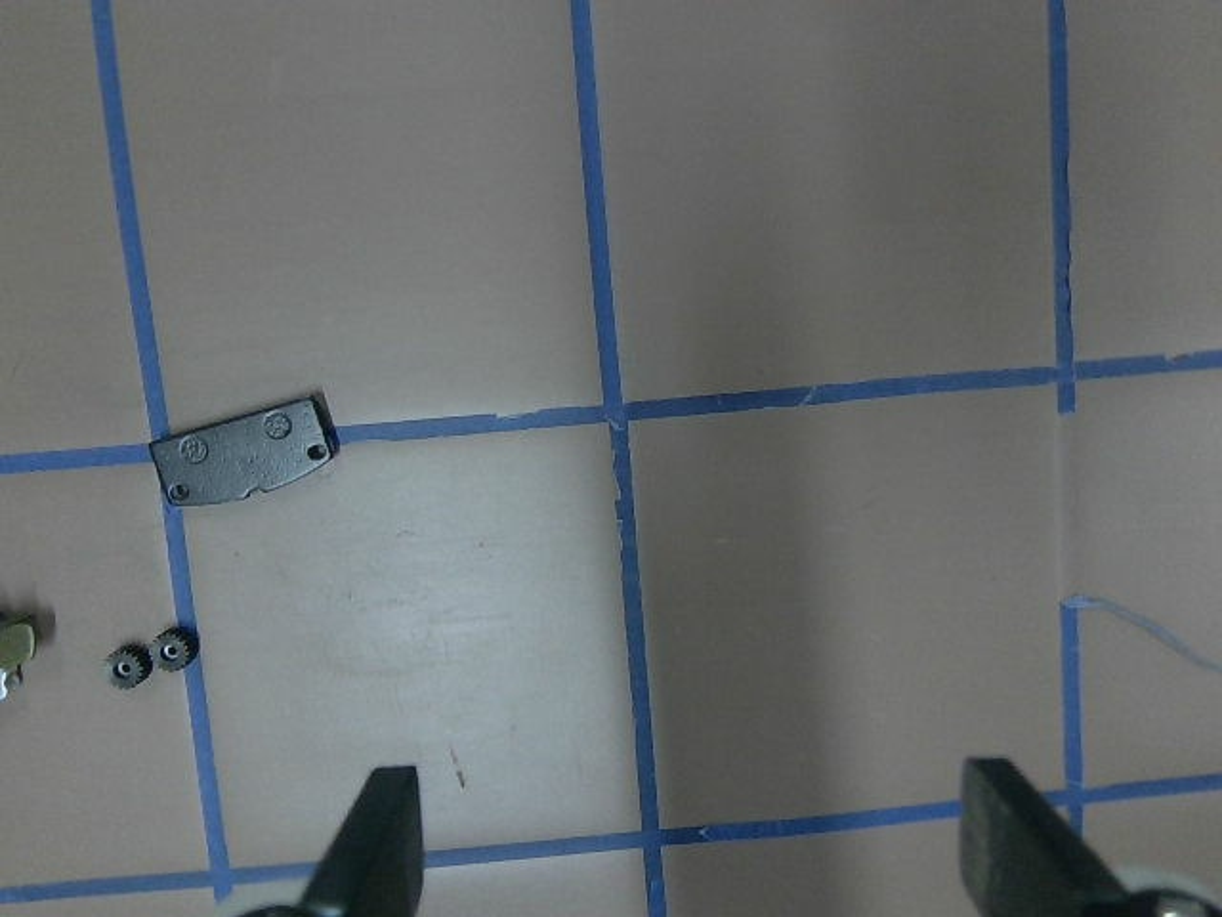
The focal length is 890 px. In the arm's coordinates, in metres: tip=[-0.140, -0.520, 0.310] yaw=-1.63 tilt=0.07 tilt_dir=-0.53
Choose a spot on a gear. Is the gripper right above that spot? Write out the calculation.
Gear: pixel (128, 663)
Going straight down, the gripper lands at: (626, 537)
Offset right in the image ~ -0.265 m
Offset up in the image ~ -0.061 m
Image right, in the arm's axes = (cos(yaw), sin(yaw)) = (cos(-1.63), sin(-1.63)) = (-0.059, -0.998)
Image up, in the arm's axes = (-sin(yaw), cos(yaw)) = (0.998, -0.059)
Move = offset right * image right + offset up * image up = -0.265 * (-0.059, -0.998) + (-0.061) * (0.998, -0.059) = (-0.045, 0.268) m
Target = tip + move = (-0.140, -0.520) + (-0.045, 0.268) = (-0.185, -0.252) m
Distance to move = sqrt((-0.045)**2 + 0.268**2) = 0.272 m
Lined up (within 0.02 m)? 0.272 >= 0.02, so no
